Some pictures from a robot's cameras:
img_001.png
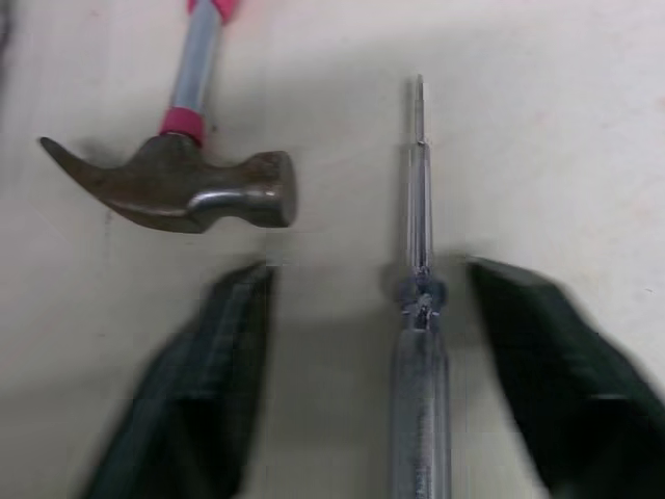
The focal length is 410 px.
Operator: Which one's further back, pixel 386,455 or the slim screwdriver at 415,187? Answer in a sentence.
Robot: Between pixel 386,455 and the slim screwdriver at 415,187, the one lying at greater depth is the slim screwdriver at 415,187.
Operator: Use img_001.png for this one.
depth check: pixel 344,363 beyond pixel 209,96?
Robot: No.
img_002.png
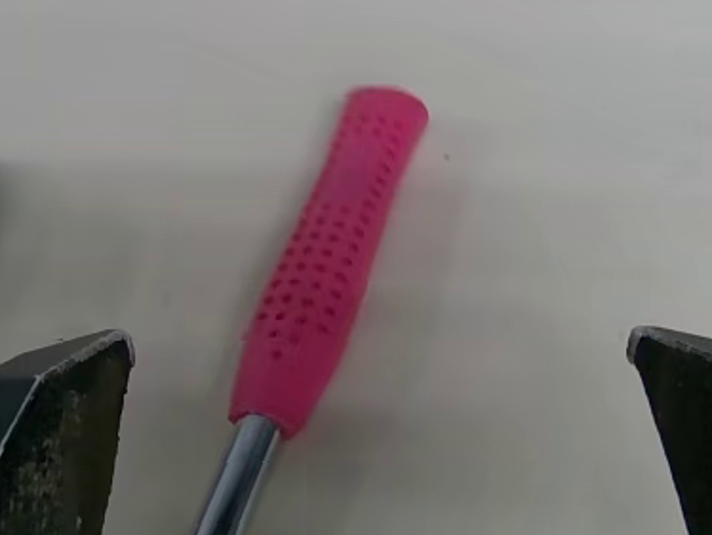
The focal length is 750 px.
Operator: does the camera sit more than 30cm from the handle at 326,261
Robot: No.
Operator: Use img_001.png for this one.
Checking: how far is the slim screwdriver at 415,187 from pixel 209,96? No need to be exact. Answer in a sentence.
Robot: Measured point to point, the slim screwdriver at 415,187 and pixel 209,96 are 7cm apart.
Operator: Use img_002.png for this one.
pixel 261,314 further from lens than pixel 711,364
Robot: Yes.
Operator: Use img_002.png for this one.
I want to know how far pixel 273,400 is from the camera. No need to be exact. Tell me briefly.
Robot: Looking through the camera, pixel 273,400 is about 15cm away.
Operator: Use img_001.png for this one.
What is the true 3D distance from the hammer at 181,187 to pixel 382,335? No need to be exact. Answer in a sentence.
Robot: Taking depth into account, the hammer at 181,187 and pixel 382,335 are 6cm apart.
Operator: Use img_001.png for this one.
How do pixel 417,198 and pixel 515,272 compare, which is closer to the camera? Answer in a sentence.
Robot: When pixel 417,198 and pixel 515,272 are compared by distance to the camera, the closer is pixel 515,272.
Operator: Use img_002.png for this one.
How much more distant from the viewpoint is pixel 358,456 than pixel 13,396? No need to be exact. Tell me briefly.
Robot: Depth-wise, pixel 358,456 exceeds pixel 13,396 by 8cm.
